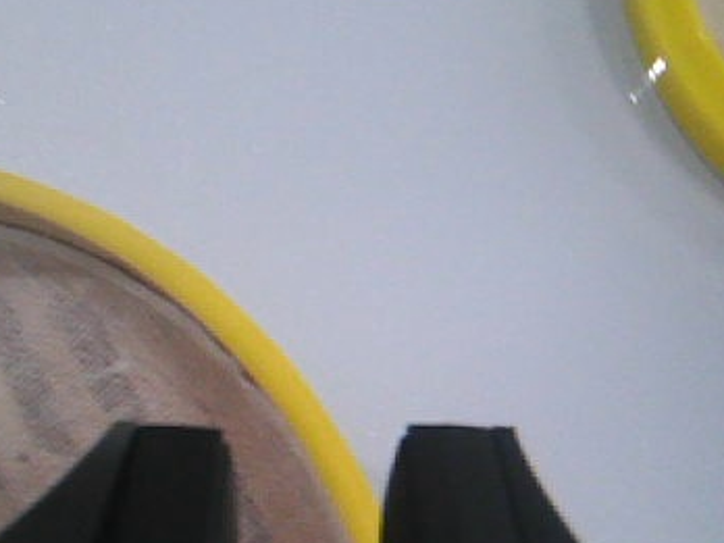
What depth does the camera see the surface at x=390, y=107 at, in cm? Tell me briefly.
Answer: Estimated at 33.4 centimetres.
What depth does the camera see the surface at x=346, y=159 at, in cm? Tell me briefly.
Answer: Estimated at 32.7 centimetres.
What depth does the camera see the surface at x=331, y=188 at, in cm? Tell me briefly.
Answer: Estimated at 32.3 centimetres.
What depth does the camera see the surface at x=514, y=446 at, in cm? Tell me briefly.
Answer: Estimated at 11.1 centimetres.
What depth does the camera see the surface at x=423, y=319 at, in cm? Tell me briefly.
Answer: Estimated at 31.0 centimetres.
What depth does the camera see the surface at x=506, y=138 at, in cm? Tell me briefly.
Answer: Estimated at 33.2 centimetres.
depth of the surface at x=256, y=107
I need it in cm. Tell me briefly.
Answer: Approximately 33.2 centimetres.
Distance, the surface at x=346, y=159 to the surface at x=514, y=446, in cm? Tell me briefly.
Answer: ~22.3 centimetres
